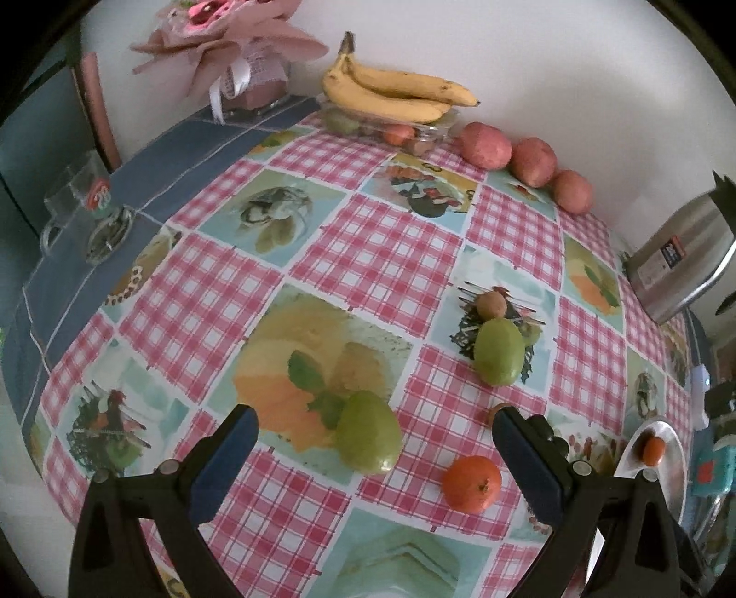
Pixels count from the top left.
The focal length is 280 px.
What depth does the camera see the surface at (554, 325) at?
Estimated at 23.7 cm.
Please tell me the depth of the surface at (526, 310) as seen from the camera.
Close to 24.1 cm.
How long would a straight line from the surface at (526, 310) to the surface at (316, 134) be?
That's roughly 35.4 cm.
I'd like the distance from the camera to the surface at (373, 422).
The camera is 15.3 cm from the surface at (373, 422).
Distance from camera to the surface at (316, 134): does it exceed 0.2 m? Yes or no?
Yes
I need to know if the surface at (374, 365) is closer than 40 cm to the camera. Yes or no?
Yes
